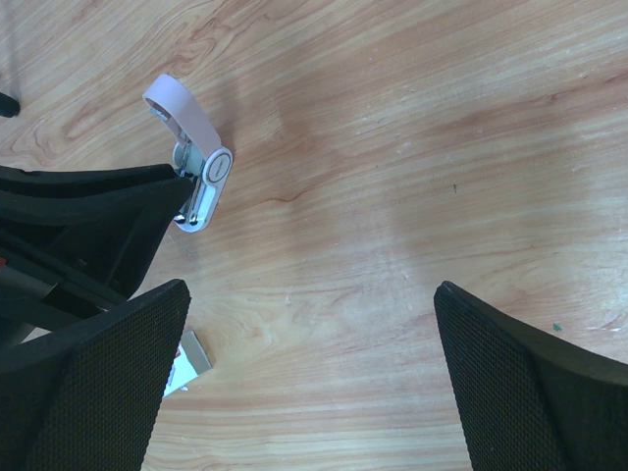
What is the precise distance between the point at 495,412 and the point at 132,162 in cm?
30.4

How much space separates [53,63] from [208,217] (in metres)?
0.21

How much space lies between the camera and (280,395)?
0.904ft

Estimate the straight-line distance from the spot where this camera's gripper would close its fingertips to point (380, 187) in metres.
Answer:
0.10

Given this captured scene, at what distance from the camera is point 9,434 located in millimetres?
68

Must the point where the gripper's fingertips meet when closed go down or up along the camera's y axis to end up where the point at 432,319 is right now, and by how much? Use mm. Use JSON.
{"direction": "down", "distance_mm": 26}

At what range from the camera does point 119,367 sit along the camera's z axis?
0.10 metres

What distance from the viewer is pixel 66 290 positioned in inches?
7.74

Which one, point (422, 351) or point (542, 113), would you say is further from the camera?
point (422, 351)

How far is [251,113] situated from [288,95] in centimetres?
2.9

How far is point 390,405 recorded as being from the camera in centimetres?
23.9

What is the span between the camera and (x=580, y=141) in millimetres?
184

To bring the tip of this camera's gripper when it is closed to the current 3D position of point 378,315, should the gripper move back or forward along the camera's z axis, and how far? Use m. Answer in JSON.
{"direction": "forward", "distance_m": 0.088}

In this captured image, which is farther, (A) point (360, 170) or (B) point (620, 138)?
(A) point (360, 170)

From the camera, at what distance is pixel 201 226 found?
0.29m

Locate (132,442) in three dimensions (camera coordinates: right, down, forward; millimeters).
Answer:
(-47, 54, 111)

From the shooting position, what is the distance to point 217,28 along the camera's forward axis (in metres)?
0.27

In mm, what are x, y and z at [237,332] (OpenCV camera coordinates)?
(-51, 65, 288)

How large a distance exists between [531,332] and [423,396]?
14.9 cm

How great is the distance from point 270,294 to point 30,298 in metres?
0.13

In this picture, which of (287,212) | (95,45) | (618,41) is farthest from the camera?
(95,45)

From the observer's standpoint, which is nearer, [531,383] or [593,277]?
[531,383]

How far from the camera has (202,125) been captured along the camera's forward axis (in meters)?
0.24

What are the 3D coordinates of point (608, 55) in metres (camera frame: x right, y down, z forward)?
(0.127, -0.078, 0.176)

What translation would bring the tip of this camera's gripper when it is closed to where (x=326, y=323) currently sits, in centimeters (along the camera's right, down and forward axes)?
(0.9, 3.4, 10.5)

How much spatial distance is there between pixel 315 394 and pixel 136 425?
16.4cm

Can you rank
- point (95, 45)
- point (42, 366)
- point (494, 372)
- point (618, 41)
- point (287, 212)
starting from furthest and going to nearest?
point (95, 45) → point (287, 212) → point (618, 41) → point (494, 372) → point (42, 366)
